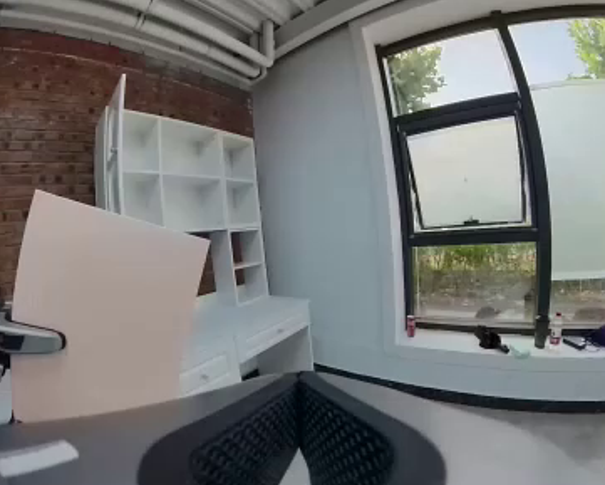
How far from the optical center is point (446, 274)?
168.8cm

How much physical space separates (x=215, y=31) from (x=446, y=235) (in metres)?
2.057

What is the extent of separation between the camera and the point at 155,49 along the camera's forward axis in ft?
4.521

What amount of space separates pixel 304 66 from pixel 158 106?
1153 millimetres

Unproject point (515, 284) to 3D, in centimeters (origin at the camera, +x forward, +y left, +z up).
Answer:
(140.8, -145.2, -27.7)

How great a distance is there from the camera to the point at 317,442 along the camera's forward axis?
8.5 cm

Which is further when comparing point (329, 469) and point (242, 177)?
point (242, 177)

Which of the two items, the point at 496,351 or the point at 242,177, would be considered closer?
the point at 496,351

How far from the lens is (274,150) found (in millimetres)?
2074

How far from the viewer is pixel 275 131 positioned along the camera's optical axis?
6.712ft

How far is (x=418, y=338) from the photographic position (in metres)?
1.620

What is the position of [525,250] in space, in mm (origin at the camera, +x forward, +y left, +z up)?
(1350, -1475, -45)

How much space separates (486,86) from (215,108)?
203.4 centimetres

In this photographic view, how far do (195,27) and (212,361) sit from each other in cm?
189.1

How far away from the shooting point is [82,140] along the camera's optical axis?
3.666 feet

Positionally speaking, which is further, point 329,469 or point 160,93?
point 160,93

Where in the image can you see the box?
(104, 304)

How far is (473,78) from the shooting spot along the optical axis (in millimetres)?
1405
